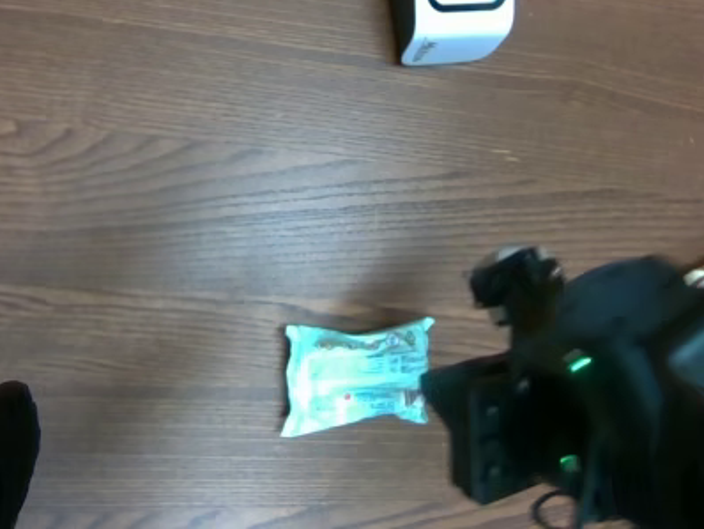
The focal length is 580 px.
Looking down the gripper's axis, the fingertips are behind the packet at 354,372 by 10.9 in.
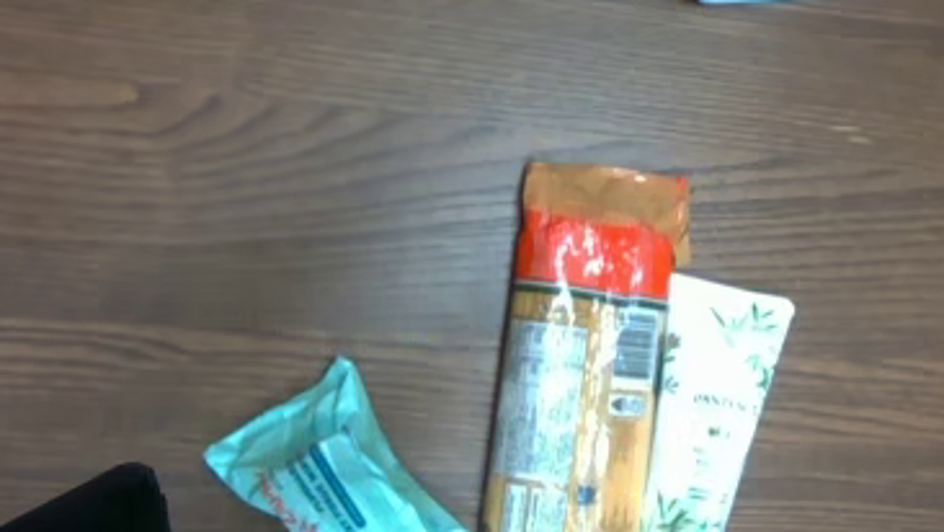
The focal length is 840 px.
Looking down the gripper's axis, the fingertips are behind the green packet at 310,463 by 9.4 in.
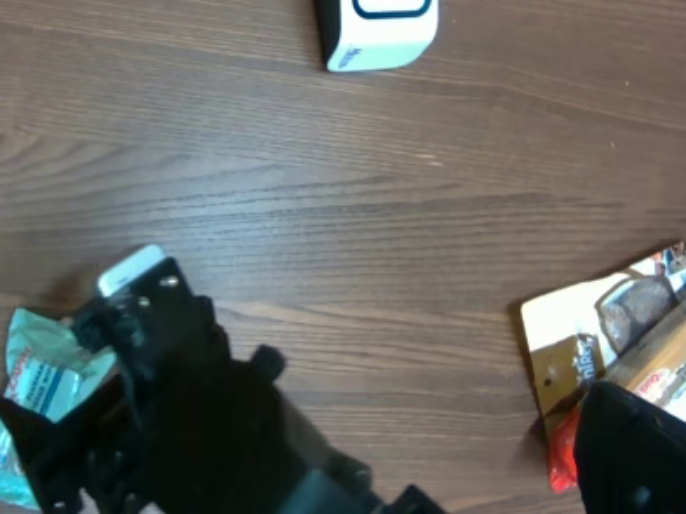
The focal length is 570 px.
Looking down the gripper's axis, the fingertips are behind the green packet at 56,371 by 9.7 in.
